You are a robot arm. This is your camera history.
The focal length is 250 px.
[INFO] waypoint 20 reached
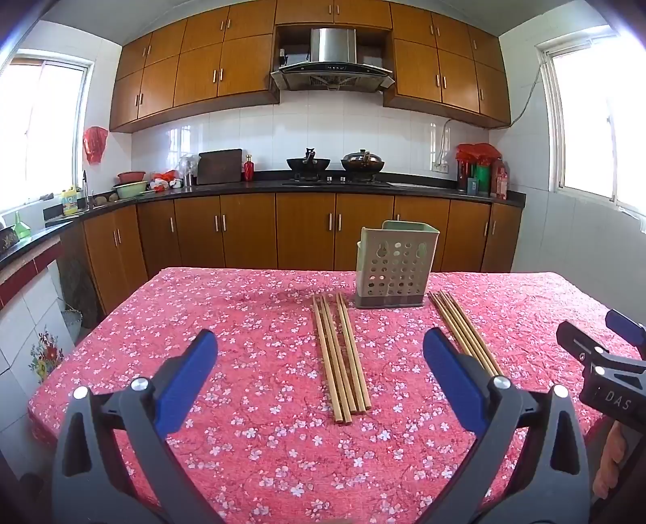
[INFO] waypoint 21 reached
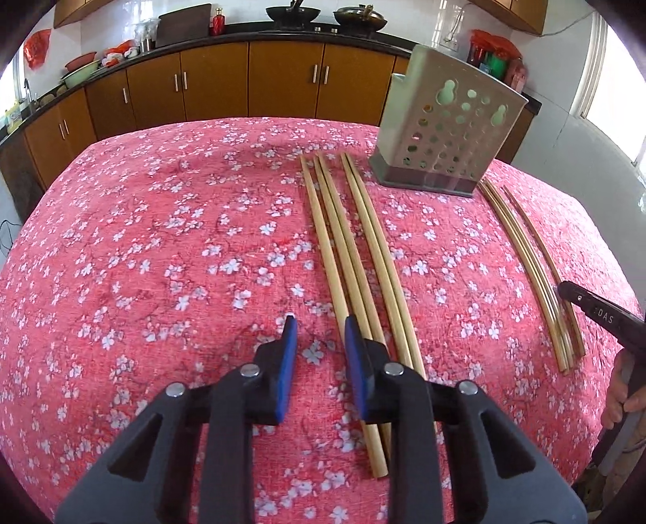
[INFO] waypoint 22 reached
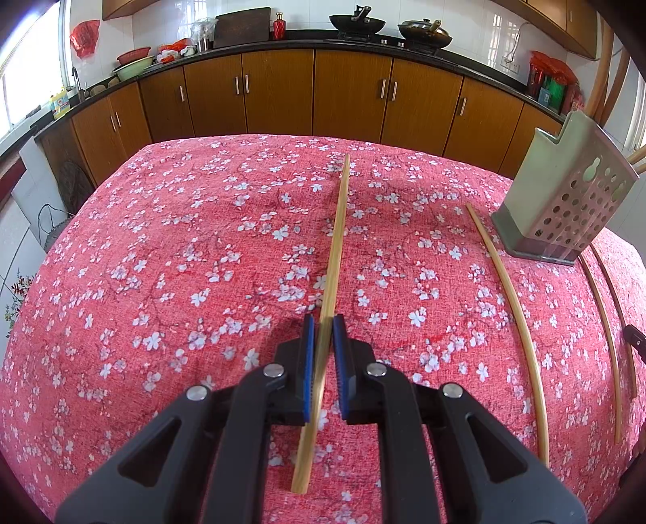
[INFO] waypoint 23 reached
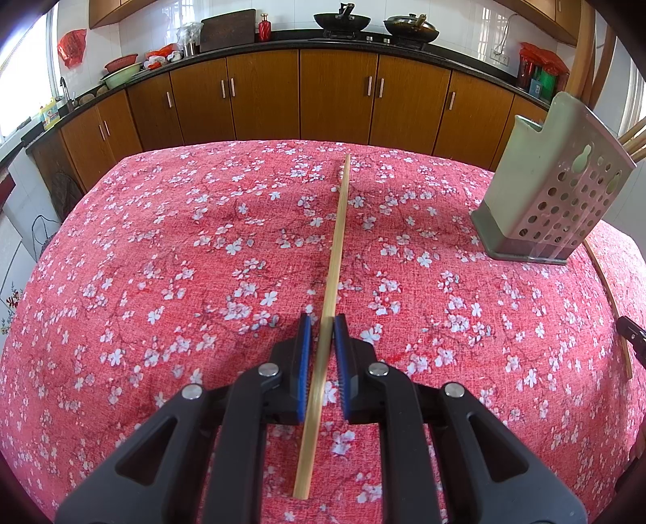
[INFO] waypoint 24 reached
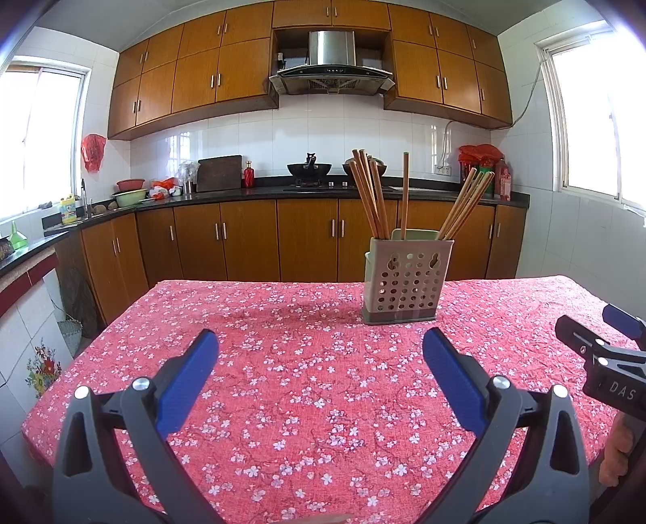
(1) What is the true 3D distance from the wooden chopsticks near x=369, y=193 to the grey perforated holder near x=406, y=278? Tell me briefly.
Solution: About 0.14 metres, straight-line.
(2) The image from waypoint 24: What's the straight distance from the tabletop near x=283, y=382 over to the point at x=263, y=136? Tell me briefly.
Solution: Around 2.00 metres, point to point.
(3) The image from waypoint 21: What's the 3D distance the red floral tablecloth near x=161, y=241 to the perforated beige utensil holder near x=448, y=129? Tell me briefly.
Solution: Roughly 0.25 metres.
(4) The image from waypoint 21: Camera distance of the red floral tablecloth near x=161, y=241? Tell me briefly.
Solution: Roughly 0.15 metres from the viewpoint.
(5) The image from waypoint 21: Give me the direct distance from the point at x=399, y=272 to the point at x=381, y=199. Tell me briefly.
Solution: I get 0.08 metres.
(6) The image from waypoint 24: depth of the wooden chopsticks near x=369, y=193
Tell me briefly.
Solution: Roughly 0.29 metres from the viewpoint.
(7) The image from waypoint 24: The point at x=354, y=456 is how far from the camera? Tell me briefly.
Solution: Somewhere near 0.17 metres.
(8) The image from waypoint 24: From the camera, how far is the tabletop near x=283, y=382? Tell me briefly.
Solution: 0.26 metres.
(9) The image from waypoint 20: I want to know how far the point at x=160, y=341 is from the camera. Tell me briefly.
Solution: It's about 0.29 metres away.
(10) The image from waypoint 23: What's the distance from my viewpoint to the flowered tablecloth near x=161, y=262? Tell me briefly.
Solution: That's 0.15 metres.
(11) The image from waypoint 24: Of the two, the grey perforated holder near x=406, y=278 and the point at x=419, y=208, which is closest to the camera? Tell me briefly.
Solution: The closer one is the grey perforated holder near x=406, y=278.
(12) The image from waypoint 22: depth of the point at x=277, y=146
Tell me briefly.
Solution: 0.25 metres from the camera.
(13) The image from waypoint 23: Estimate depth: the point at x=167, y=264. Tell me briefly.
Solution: Roughly 0.15 metres.
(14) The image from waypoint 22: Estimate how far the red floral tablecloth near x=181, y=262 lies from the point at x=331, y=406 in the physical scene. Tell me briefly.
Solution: roughly 0.13 metres
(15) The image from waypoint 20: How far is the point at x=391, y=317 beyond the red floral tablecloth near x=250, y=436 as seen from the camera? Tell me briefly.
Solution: Close to 0.20 metres.
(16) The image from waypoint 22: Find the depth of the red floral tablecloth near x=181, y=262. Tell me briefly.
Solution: 0.15 metres, roughly.
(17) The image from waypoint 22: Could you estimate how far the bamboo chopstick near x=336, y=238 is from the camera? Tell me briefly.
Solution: 0.16 metres from the camera.
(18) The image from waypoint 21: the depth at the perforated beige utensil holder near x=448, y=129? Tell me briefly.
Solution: 0.17 metres.
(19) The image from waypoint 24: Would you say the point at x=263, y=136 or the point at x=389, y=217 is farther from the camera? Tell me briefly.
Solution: The point at x=263, y=136, it's more distant.
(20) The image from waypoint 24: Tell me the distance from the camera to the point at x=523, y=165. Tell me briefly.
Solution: The depth is 1.39 metres.
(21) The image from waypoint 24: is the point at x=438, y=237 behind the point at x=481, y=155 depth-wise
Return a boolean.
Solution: false
